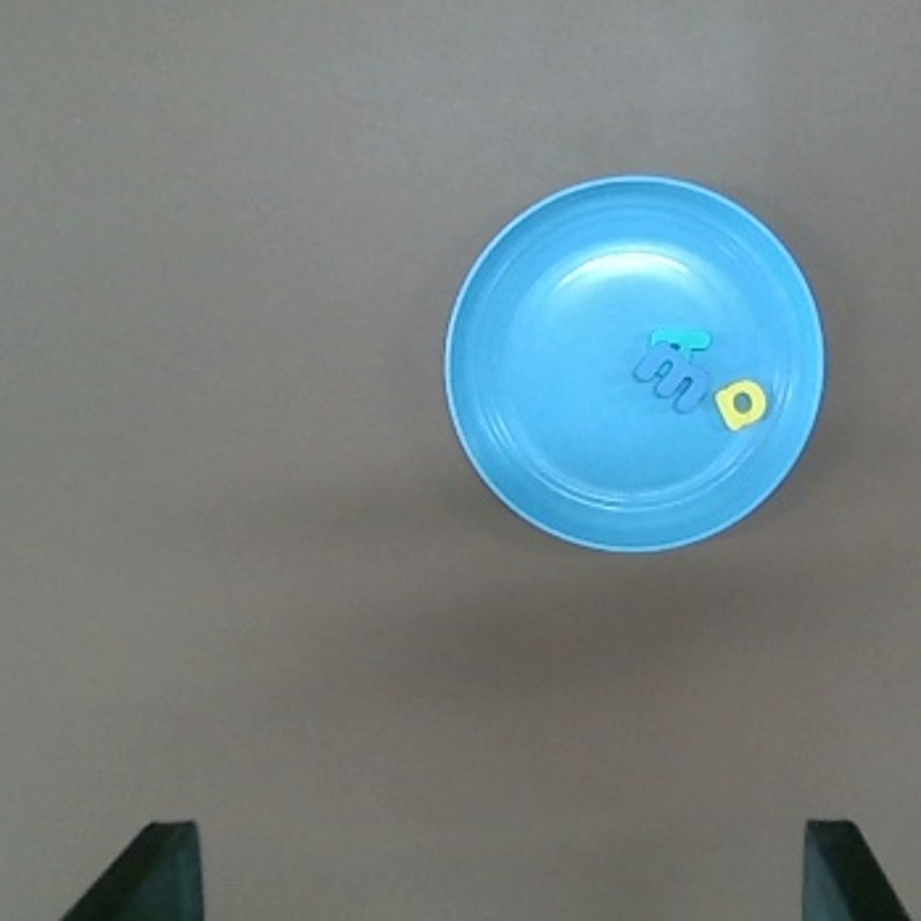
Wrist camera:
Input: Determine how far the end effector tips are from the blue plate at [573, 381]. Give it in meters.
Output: Around 0.401 meters.
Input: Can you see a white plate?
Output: No.
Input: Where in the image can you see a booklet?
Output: The camera can't see the booklet from here.
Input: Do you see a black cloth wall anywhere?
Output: No.
